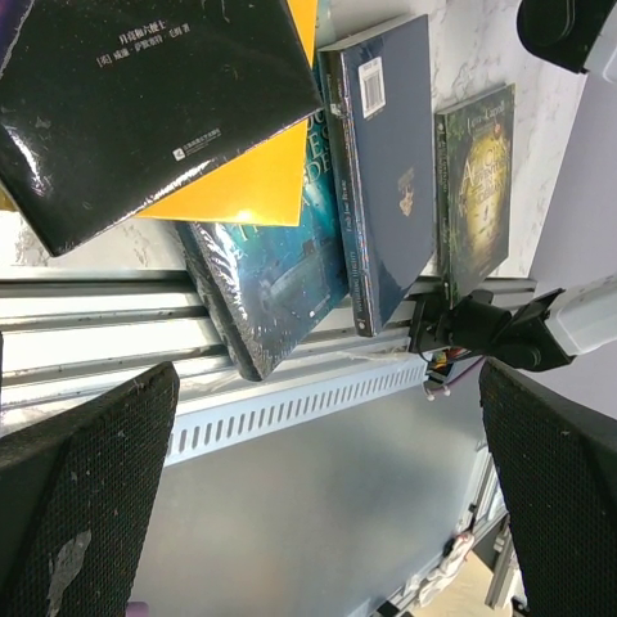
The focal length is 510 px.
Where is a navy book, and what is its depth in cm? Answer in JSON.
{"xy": [377, 70], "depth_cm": 33.4}
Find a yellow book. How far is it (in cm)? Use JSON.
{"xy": [256, 189], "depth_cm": 27.0}
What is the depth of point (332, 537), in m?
0.581
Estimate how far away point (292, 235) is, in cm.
34.4
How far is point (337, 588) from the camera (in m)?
0.636
